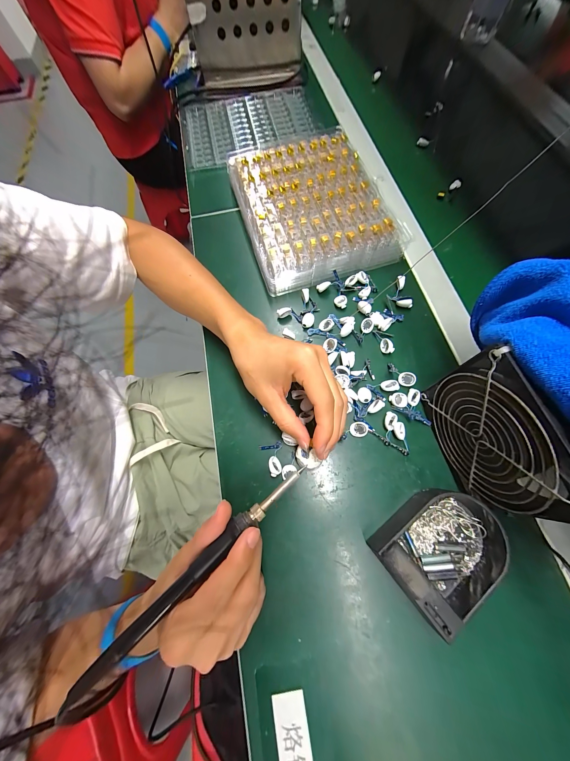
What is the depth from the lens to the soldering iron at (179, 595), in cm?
18.7
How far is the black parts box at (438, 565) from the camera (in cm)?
21.6
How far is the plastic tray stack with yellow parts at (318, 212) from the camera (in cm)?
36.6
